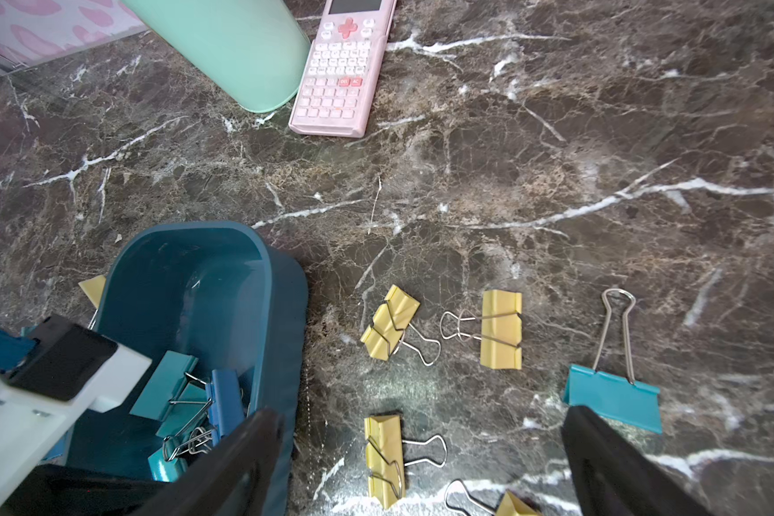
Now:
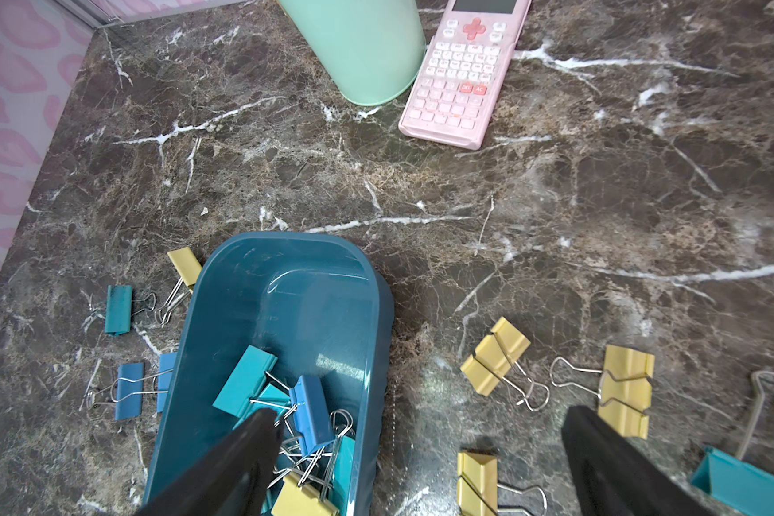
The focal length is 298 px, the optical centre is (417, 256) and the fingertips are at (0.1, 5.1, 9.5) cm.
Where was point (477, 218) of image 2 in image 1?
[368, 199]
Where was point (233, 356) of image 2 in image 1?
[153, 364]
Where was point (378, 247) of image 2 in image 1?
[282, 242]
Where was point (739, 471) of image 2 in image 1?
[594, 379]
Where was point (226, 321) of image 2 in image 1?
[142, 332]
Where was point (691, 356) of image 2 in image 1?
[554, 288]
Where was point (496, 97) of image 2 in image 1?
[373, 87]
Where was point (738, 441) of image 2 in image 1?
[595, 355]
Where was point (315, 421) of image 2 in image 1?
[226, 410]
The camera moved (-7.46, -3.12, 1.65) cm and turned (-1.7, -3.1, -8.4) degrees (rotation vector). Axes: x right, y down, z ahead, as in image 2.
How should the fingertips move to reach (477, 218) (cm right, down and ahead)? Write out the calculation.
In image 1: (368, 199)
Lens distortion: small
Without the rotation = (368, 199) rotated by (1.7, 3.1, 8.4) degrees = (394, 185)
Parallax in x = 394 - 477 = -83 px
Pixels from centre = 394 - 417 = -23 px
Depth = (focal length * move right - pixels from centre * move ahead) / parallax = (298 * (-7.46) - (-23) * 1.65) / (-83) = (-2223.08 - (-37.95)) / (-83) = -2185.13 / (-83) = 26.3 cm
Right of the camera: about 5.4 cm
Down from the camera: about -3.1 cm
Offset = (right, down, depth) - fingertips = (5.4, -3.1, 26.3) - (0.1, 5.1, 9.5) = (5.3, -8.2, 16.8) cm
If I closed now, would that point be between the fingertips? no
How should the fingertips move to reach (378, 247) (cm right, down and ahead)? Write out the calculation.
In image 1: (282, 242)
Lens distortion: small
Without the rotation = (282, 242) rotated by (1.7, 3.1, 8.4) degrees = (305, 216)
Parallax in x = 305 - 378 = -73 px
Pixels from centre = 305 - 417 = -112 px
Depth = (focal length * move right - pixels from centre * move ahead) / parallax = (298 * (-7.46) - (-112) * 1.65) / (-73) = (-2223.08 - (-184.8)) / (-73) = -2038.28 / (-73) = 27.9 cm
Right of the camera: about -3.6 cm
Down from the camera: about -0.7 cm
Offset = (right, down, depth) - fingertips = (-3.6, -0.7, 27.9) - (0.1, 5.1, 9.5) = (-3.7, -5.8, 18.4) cm
If I closed now, would that point be between the fingertips? no
